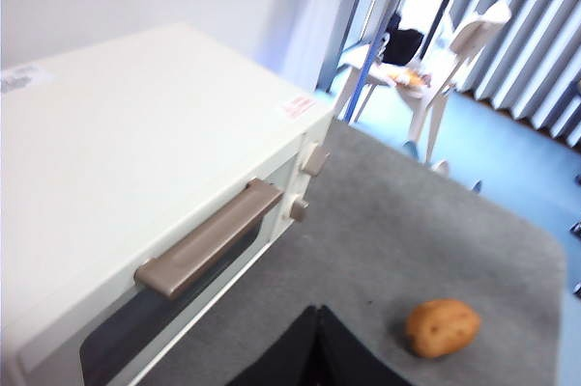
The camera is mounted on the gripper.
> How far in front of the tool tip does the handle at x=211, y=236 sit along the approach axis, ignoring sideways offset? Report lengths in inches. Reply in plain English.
The along-axis distance from the fingertips to the handle at x=211, y=236 works out to 7.0 in.
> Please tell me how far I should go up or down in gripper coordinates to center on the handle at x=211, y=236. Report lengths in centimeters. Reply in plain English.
For the arm to point straight at the handle at x=211, y=236, its up/down shift in gripper coordinates is 3.8 cm down.
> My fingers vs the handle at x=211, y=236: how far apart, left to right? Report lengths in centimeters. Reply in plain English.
I need to move sideways to line up with the handle at x=211, y=236, and the move is 7.4 cm left.
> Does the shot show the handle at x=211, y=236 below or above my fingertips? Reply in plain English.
The handle at x=211, y=236 appears above the fingertips in the shot.
